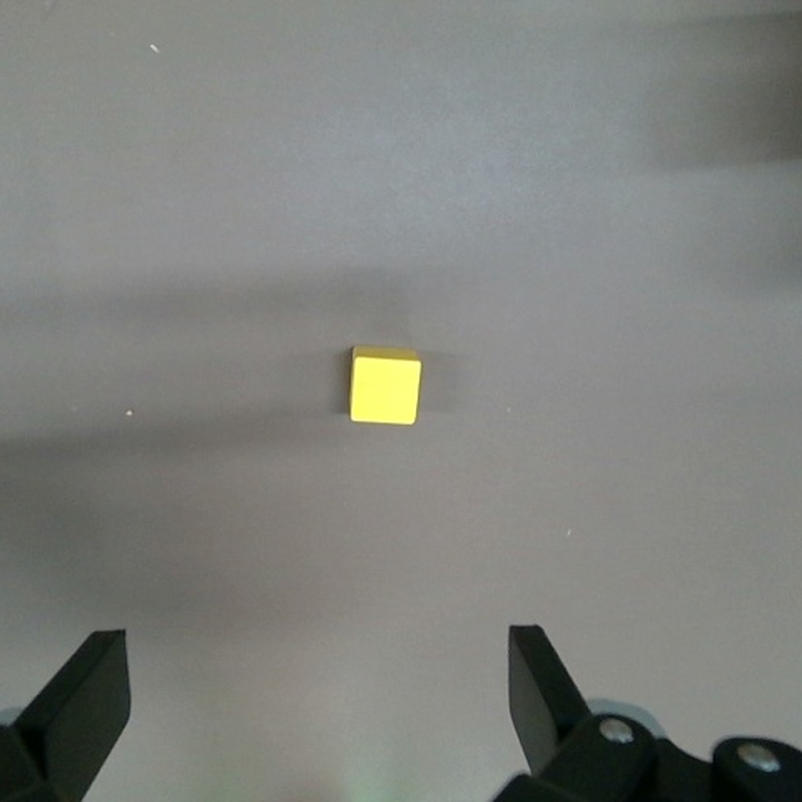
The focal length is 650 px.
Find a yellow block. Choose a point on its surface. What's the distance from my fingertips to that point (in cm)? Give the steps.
Where the fingertips would meet: at (319, 639), depth ≈ 16.4 cm
Yellow block: at (385, 375), depth ≈ 48.4 cm
Ahead = object depth − fingertip depth = 48.4 − 16.4 = 32.0 cm
Right of the fingertips ≈ 2.8 cm
Down from the fingertips ≈ -8.1 cm
Distance = √(ahead² + right² + down²) = √(32.0² + 2.8² + (-8.1)²) = 33.1 cm
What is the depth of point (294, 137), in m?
0.478
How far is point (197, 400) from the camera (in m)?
0.532
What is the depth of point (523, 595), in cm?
58.8
